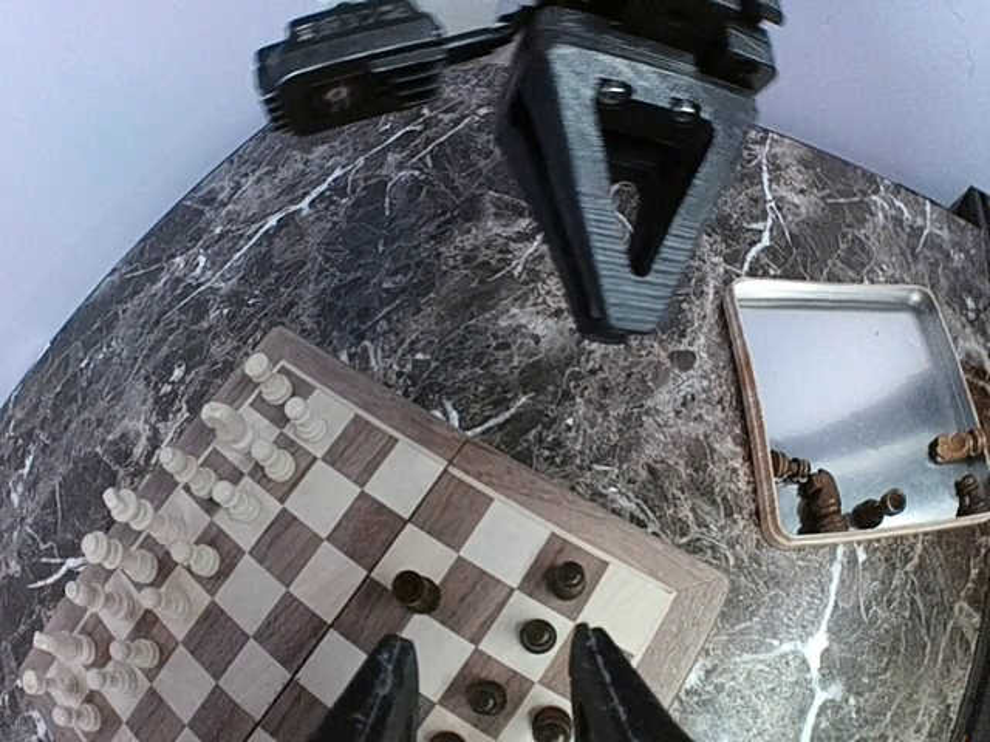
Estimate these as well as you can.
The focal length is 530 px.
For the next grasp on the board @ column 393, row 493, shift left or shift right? left
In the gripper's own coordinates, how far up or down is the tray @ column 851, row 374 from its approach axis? 2.6 centimeters down
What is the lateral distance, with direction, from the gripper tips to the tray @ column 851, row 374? 22.7 centimeters to the right
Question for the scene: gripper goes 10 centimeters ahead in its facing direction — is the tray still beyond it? yes
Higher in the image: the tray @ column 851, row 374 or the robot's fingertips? the tray @ column 851, row 374
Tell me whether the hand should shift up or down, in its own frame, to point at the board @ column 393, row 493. down
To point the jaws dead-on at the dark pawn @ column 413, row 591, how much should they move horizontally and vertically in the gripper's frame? 3.1 centimeters to the left; 8.1 centimeters down
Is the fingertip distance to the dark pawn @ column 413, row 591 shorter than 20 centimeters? yes
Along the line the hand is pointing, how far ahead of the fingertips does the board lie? 13.8 centimeters
